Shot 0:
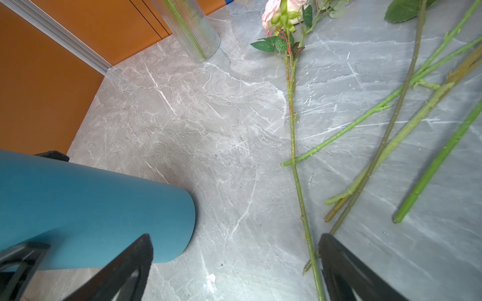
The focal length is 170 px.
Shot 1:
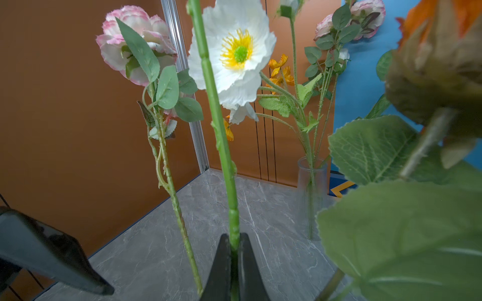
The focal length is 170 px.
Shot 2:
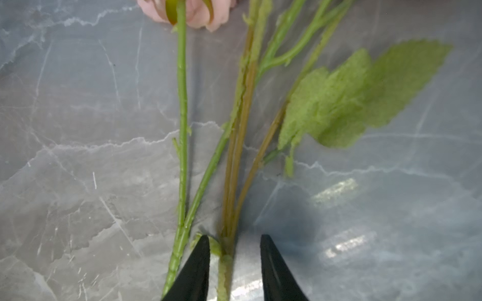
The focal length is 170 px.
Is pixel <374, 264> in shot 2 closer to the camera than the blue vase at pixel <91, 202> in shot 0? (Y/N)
Y
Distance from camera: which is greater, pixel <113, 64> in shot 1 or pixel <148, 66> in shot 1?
pixel <113, 64> in shot 1
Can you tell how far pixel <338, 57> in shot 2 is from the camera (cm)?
around 8.6cm
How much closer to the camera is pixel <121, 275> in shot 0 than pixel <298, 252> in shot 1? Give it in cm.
36.2cm
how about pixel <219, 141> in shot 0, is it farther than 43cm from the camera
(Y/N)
N
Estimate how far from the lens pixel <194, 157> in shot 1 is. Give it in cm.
around 90.9cm
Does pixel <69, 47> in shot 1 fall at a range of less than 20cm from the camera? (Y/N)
N
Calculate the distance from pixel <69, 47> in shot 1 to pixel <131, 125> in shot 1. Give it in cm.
around 26.3cm
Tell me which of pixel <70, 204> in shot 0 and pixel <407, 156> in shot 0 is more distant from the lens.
pixel <407, 156> in shot 0
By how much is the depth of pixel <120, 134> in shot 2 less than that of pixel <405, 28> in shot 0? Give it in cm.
10.9cm
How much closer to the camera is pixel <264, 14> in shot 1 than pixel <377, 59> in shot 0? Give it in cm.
12.5cm
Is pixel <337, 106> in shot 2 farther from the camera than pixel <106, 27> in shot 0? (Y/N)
N
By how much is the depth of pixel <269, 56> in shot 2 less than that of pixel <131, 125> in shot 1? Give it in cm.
55.0cm
